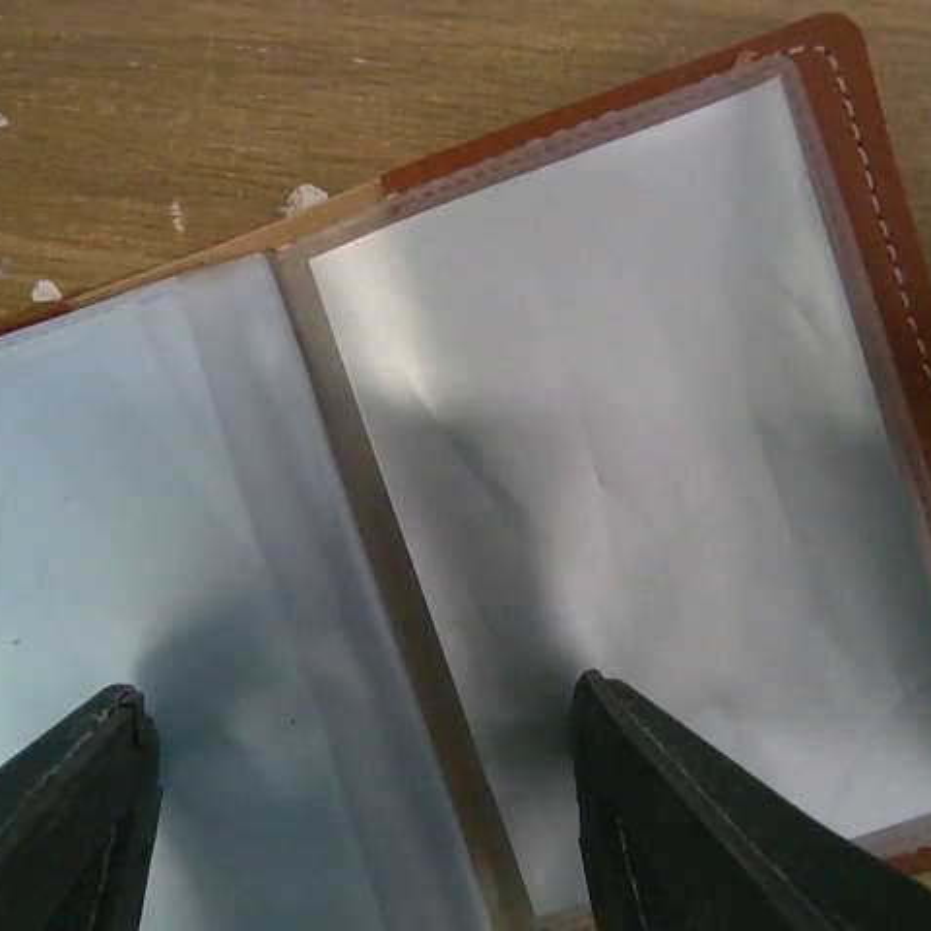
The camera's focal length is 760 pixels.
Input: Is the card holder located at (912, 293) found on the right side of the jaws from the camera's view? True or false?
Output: true
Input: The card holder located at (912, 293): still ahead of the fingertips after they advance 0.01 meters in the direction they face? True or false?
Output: true
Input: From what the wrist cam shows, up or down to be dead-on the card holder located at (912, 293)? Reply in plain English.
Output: Up, toward the card holder located at (912, 293).
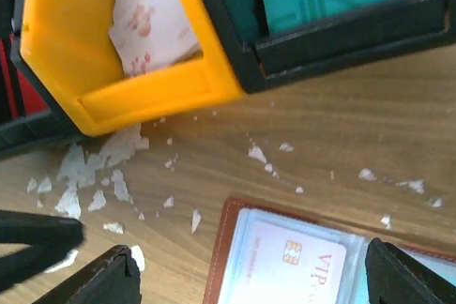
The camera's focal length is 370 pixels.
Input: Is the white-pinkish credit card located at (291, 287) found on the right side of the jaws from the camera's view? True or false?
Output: true
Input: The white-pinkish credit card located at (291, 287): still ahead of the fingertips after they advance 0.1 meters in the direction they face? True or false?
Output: false
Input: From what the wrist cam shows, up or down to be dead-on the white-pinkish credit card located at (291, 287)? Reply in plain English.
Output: Down, toward the white-pinkish credit card located at (291, 287).
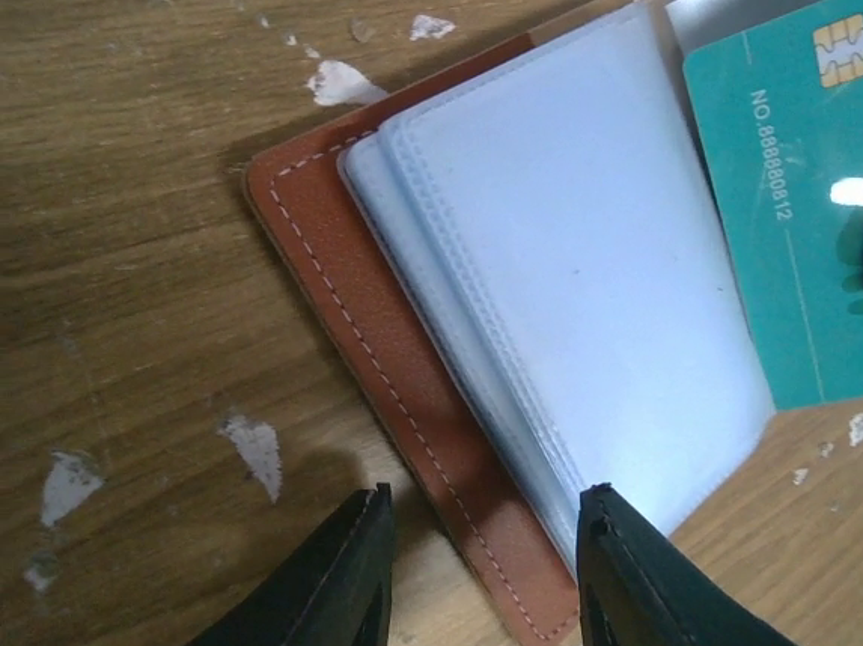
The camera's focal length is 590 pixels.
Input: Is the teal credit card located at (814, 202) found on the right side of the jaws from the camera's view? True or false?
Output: true
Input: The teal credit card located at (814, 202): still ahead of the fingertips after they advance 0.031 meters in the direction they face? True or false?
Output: true
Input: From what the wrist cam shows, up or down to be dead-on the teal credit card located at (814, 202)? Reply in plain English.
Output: Up, toward the teal credit card located at (814, 202).
